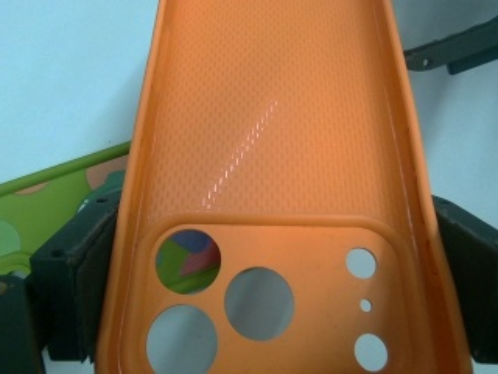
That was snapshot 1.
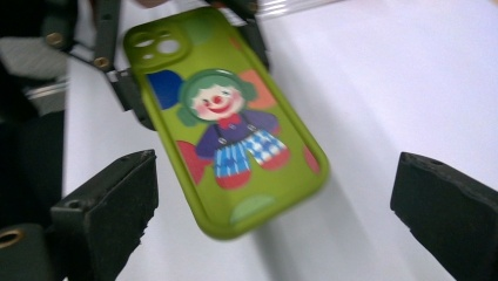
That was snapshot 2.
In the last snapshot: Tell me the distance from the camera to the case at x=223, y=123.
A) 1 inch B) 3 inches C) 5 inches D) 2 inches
C
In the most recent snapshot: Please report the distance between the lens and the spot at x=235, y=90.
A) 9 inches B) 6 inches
B
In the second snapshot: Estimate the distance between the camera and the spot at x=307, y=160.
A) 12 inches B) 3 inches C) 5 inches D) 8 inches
C
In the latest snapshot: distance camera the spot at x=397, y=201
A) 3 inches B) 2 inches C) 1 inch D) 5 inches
A
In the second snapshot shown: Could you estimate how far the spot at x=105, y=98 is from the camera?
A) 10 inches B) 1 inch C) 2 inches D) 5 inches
A
